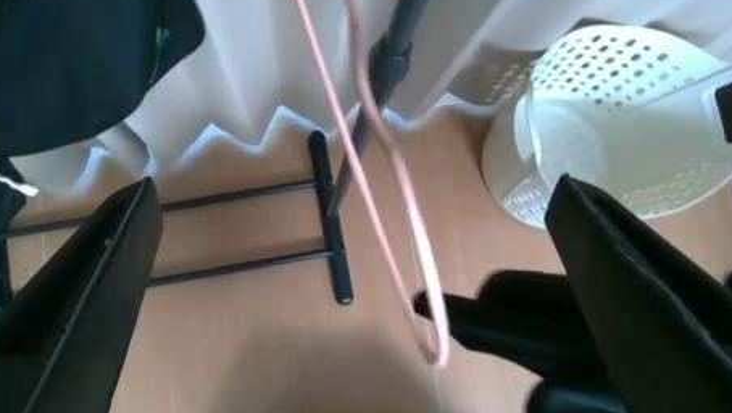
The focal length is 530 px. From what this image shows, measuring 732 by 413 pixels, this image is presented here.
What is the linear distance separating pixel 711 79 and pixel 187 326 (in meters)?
1.179

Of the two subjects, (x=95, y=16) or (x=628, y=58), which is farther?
(x=628, y=58)

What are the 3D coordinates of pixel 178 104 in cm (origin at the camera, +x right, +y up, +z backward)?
(-35.8, 19.6, -98.2)

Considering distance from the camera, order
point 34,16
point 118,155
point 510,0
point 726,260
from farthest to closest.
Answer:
point 726,260 > point 118,155 > point 510,0 > point 34,16

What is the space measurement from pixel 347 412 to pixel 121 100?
0.878 m

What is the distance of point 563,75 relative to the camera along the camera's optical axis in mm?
1238

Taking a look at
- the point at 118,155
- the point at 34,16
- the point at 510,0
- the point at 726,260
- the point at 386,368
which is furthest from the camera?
the point at 726,260

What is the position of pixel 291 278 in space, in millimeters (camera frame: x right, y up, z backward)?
(-175, -164, -1209)

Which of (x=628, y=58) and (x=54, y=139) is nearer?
(x=54, y=139)

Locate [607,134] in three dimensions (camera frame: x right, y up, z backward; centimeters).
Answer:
(57.8, 17.4, -133.2)

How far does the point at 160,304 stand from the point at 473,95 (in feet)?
2.860

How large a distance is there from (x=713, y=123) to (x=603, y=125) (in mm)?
267

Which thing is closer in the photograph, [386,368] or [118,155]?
[118,155]

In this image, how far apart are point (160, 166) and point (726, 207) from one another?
1390 millimetres

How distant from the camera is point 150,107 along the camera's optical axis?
35.64 inches

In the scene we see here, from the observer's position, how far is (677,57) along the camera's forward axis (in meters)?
1.096

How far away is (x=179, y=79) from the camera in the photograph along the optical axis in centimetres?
91.0

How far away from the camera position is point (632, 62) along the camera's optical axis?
115.4 cm

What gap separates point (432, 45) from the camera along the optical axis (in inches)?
37.52

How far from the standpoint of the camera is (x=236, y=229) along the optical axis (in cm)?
121.4

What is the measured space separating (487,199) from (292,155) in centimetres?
48.2

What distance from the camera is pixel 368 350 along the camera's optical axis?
3.941 feet

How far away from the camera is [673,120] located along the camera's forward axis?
1162 mm
